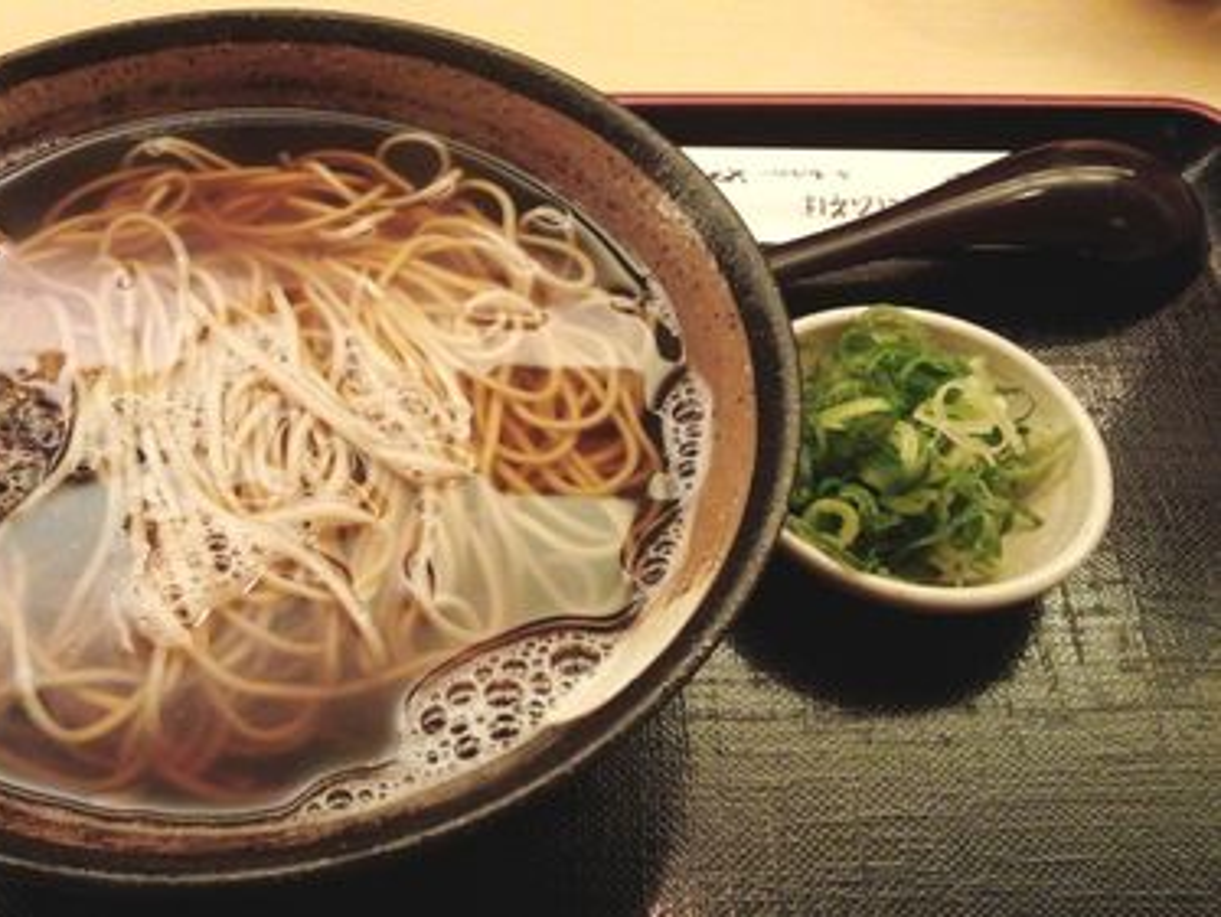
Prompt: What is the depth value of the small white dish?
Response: ~40.6 cm

